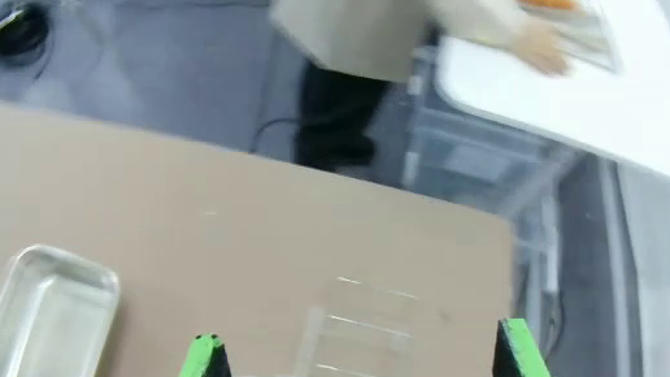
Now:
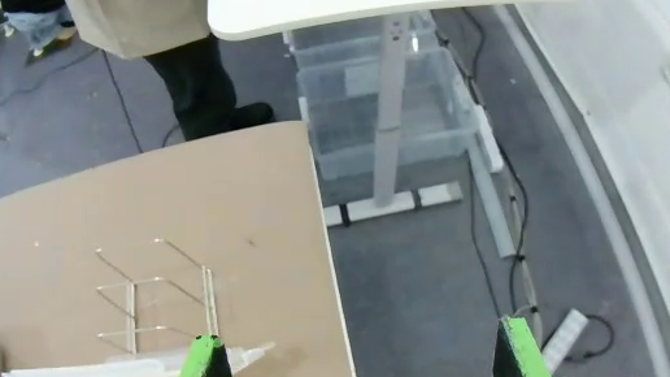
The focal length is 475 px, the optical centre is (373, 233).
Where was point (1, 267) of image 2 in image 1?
[158, 210]
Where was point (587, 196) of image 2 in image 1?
[613, 345]
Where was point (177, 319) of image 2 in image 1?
[359, 354]
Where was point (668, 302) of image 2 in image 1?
out of view
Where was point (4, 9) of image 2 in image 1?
out of view
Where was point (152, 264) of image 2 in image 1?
[346, 291]
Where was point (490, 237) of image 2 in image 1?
hidden
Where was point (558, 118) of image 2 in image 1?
[614, 266]
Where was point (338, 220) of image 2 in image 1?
hidden
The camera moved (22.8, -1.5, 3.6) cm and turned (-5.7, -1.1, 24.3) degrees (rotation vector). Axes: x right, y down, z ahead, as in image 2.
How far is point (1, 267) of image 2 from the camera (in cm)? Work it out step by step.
Match in image 1: (158, 210)
Lens distortion: too large to triangulate
Estimated depth ≈ 45.3 cm
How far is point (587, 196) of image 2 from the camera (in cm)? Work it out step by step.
Match in image 1: (613, 345)
Lens distortion: too large to triangulate
Estimated depth ≈ 150.4 cm
